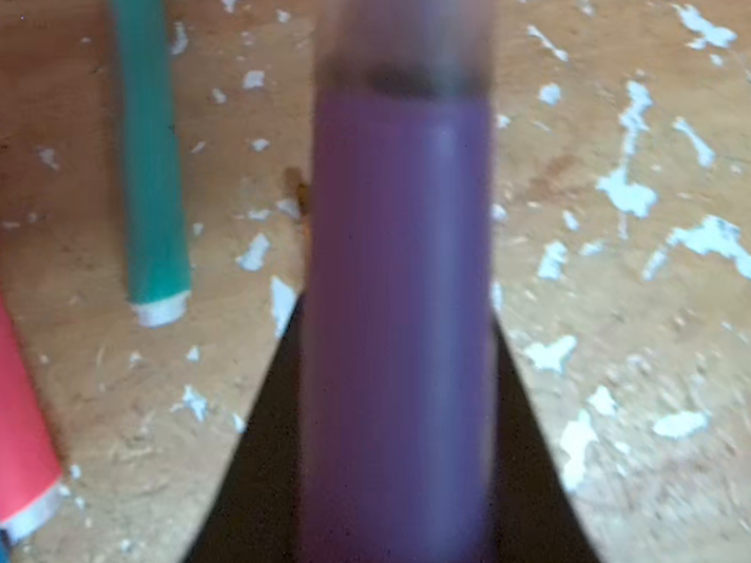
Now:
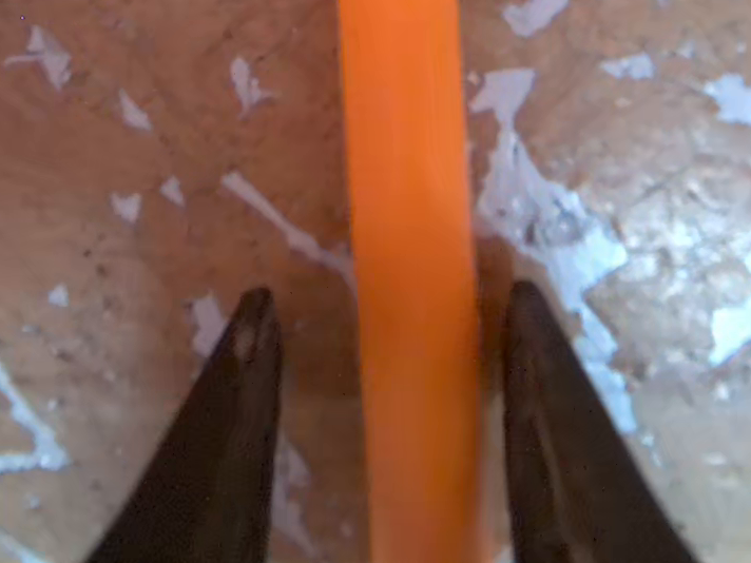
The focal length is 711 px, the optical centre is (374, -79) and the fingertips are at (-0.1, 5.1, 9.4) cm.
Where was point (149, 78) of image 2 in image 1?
[248, 401]
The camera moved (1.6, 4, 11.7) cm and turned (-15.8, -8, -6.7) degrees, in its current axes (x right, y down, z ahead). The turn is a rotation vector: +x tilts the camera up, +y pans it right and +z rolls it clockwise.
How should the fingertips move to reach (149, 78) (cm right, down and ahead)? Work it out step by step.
In image 1: (248, 401)
Lens distortion: small
Without the rotation = (248, 401) rotated by (15.8, 8, 6.7) degrees = (321, 140)
Disparity in x = 321 − 149 = 172 px
Pixels from centre = 321 − 374 = -53 px
Depth = (focal length × move right − pixels from centre × move ahead) / disparity = (711 × 1.6 − (-53) × 11.7) / 172 = (1137.6 − (-620.1)) / 172 = 1757.7 / 172 = 10.2 cm
Right of the camera ≈ -3.2 cm
Down from the camera ≈ 2.1 cm
From the fingertips = (right, down, depth) − fingertips = (-3.2, 2.1, 10.2) − (-0.1, 5.1, 9.4) = (-3.1, -3.0, 0.8) cm
Would closing now pinch that exact spot? no
